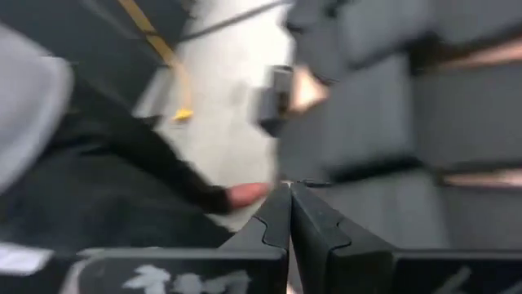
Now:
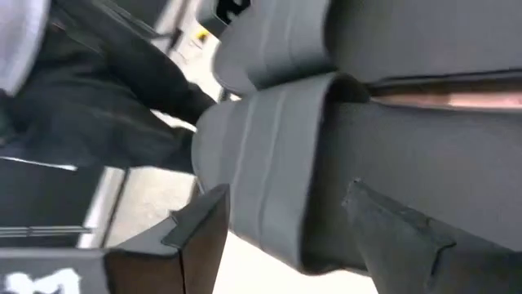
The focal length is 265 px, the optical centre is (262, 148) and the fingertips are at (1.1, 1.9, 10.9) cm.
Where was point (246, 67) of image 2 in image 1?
[320, 162]
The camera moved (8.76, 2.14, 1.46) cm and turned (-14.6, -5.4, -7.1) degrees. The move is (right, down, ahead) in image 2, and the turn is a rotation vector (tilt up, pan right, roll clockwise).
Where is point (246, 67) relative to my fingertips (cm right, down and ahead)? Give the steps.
Match in image 1: (320, 162)
Lens distortion: small
Corrected for the turn = (320, 162) rotated by (14.6, 5.4, 7.1) degrees = (350, 102)
Parallax in x = 350 - 246 = 104 px
Pixels from centre = 350 - 262 = 88 px
Depth = (focal length · move right - pixels from centre · move ahead) / parallax = (265 · 8.76 - 88 · 1.46) / 104 = (2321.4 - 128.48) / 104 = 2192.92 / 104 = 21.1 cm
Right of the camera = (x - centre x) · depth / focal length = (246 - 262) · 21.1 / 265 = -1.3 cm
Down from the camera = (y - centre y) · depth / focal length = (67 - 148) · 21.1 / 265 = -6.4 cm
Offset = (right, down, depth) - fingertips = (-1.3, -6.4, 21.1) - (1.1, 1.9, 10.9) = (-2.4, -8.3, 10.2) cm
Between the fingers? no
